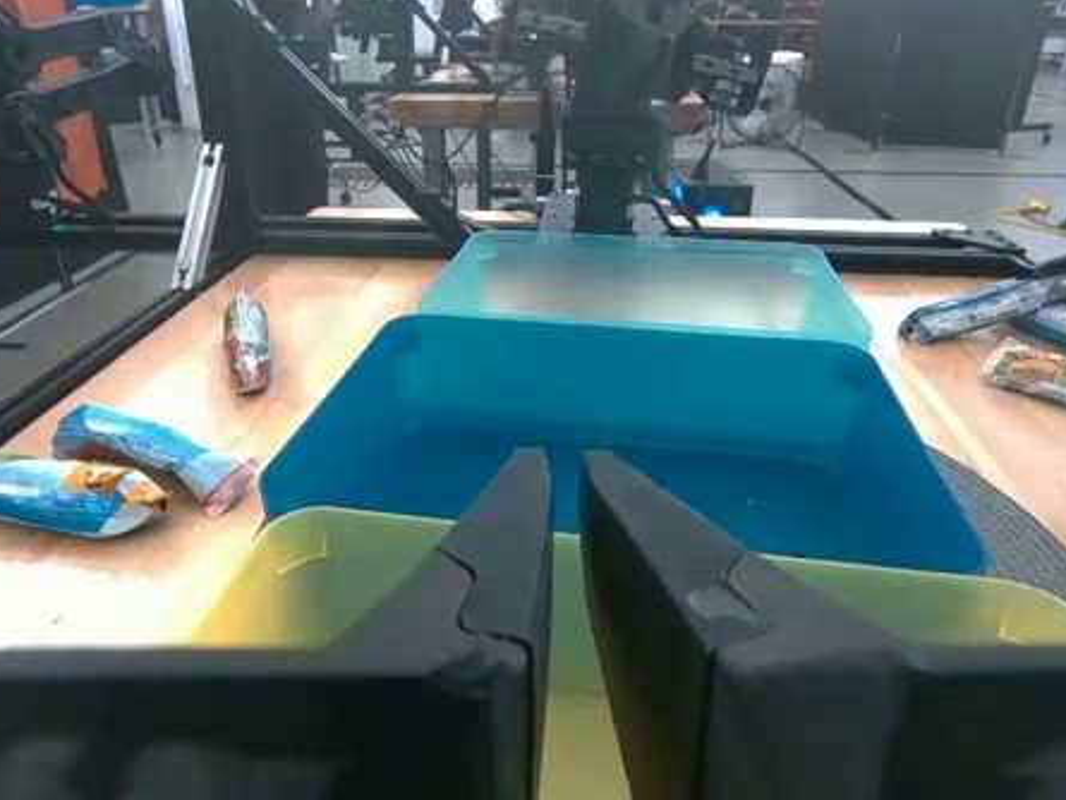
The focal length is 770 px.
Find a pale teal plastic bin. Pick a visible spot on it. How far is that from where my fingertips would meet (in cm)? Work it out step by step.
Where the fingertips would meet: at (572, 494), depth ≈ 10.9 cm
Pale teal plastic bin: at (741, 286), depth ≈ 48.4 cm
Forward = object depth - fingertip depth = 48.4 - 10.9 = 37.5 cm
Right of the fingertips ≈ 14.3 cm
Down from the fingertips ≈ -6.7 cm
Total distance = √(forward² + right² + down²) = √(37.5² + 14.3² + (-6.7)²) = 40.7 cm
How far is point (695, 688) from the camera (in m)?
0.064
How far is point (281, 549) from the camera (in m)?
0.265
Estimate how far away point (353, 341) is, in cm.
57.9
